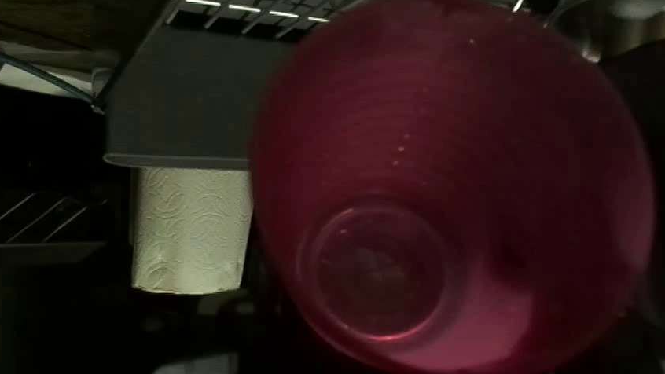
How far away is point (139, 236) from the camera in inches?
24.82

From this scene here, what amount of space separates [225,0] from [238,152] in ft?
0.385

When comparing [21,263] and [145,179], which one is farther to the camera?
[145,179]

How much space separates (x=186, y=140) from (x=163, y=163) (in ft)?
0.103

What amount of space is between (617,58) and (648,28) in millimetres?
24

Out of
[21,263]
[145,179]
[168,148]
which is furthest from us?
[145,179]

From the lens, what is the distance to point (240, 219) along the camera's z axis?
2.163 ft

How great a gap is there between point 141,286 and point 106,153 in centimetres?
26.4

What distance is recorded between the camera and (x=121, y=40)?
29.4cm

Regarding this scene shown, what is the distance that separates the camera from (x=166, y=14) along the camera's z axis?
20.3 cm

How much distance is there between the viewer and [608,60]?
1.102 ft

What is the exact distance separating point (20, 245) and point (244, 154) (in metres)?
0.231

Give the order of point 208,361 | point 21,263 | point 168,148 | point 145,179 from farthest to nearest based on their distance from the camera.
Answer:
point 145,179, point 168,148, point 21,263, point 208,361

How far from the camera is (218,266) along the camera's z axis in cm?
64.2

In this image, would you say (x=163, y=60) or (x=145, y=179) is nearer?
(x=163, y=60)

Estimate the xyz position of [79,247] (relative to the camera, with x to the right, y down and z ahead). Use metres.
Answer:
(-0.129, 0.031, 0.284)

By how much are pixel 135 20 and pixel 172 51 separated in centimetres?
20.3

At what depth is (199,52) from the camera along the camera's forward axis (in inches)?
18.12

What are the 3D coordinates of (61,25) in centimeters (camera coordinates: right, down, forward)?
(-30.1, -18.0, 62.6)

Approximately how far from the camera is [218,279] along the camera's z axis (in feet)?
2.117

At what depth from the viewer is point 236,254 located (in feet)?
2.167

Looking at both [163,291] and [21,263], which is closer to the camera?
[21,263]

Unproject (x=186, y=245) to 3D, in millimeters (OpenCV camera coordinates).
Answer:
(-161, 65, 624)
